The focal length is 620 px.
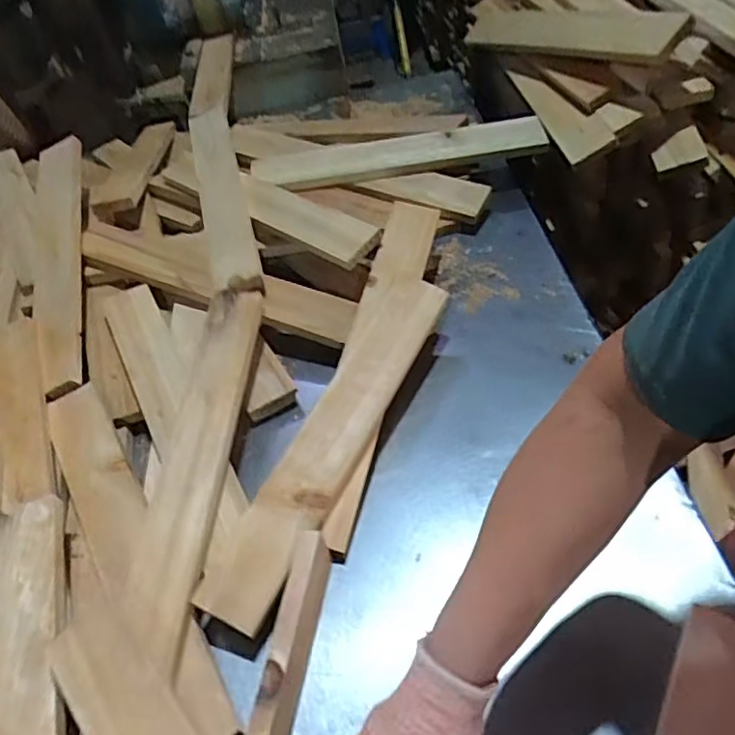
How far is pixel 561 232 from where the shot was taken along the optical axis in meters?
1.05

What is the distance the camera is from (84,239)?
99.4cm

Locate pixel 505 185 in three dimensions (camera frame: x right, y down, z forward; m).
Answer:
(0.239, -0.314, 1.059)

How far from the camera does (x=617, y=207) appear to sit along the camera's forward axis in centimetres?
99.2

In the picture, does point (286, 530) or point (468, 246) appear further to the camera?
point (468, 246)

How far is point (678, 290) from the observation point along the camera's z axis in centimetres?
33.6

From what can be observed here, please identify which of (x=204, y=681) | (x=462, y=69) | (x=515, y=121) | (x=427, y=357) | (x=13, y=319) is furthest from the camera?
(x=462, y=69)

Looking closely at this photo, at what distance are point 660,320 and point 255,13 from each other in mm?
1632

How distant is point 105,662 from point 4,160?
47.19 inches

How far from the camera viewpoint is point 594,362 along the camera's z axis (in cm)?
40.2

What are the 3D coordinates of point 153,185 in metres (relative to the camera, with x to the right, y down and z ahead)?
(-0.410, -0.348, 1.173)

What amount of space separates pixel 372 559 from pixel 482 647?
0.881 feet

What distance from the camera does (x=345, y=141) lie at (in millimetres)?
1185

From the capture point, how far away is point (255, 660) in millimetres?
606

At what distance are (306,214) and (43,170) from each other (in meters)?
0.55

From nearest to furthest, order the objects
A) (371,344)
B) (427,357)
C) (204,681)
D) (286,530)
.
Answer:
(204,681) < (286,530) < (371,344) < (427,357)

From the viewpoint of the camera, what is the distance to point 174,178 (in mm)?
1147

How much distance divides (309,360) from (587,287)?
74.6 centimetres

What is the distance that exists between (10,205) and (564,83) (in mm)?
997

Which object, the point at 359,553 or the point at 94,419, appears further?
the point at 94,419

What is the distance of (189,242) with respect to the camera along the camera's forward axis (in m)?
0.97

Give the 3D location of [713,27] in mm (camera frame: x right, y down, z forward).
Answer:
(501, -492, 881)

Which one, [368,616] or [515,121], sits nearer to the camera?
[368,616]
